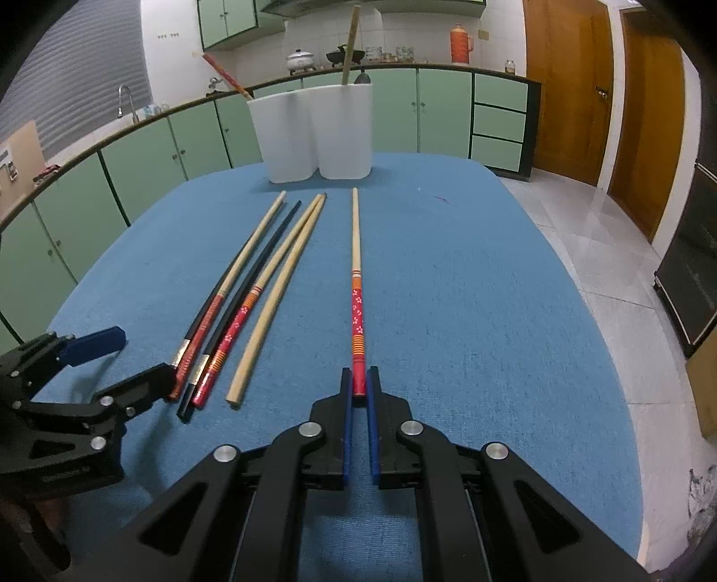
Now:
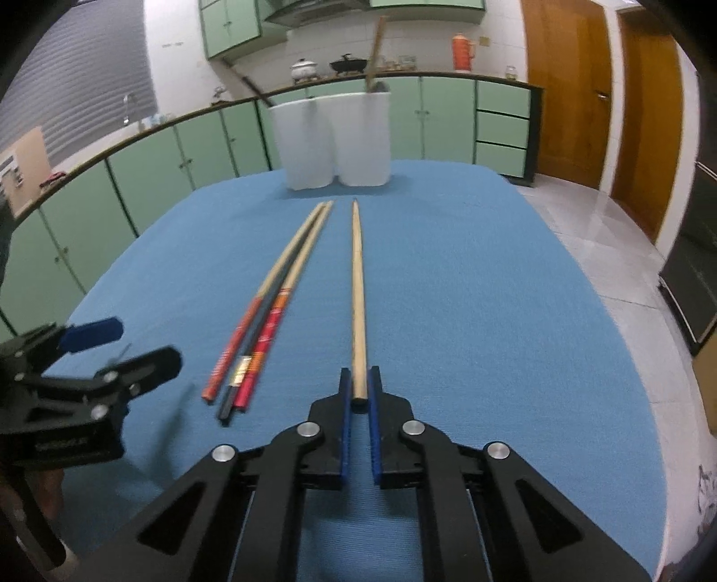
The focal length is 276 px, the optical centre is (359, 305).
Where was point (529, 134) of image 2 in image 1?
[526, 128]
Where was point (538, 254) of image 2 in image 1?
[520, 253]
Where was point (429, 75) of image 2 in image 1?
[425, 67]
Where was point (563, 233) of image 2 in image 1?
[558, 229]
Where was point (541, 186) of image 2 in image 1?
[537, 181]
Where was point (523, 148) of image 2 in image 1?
[520, 142]
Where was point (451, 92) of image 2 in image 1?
[448, 84]
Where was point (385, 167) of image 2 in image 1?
[366, 159]
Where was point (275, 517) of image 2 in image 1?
on the gripper
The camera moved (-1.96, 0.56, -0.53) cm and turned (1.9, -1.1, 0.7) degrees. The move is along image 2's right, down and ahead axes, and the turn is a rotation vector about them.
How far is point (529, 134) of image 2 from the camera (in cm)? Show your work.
Match in image 1: (526, 128)
Lens distortion: too large to triangulate
Depth by eye ≈ 133.5 cm
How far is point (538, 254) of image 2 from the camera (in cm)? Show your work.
Match in image 1: (520, 253)
Lens distortion: too large to triangulate
Depth by eye ≈ 19.6 cm
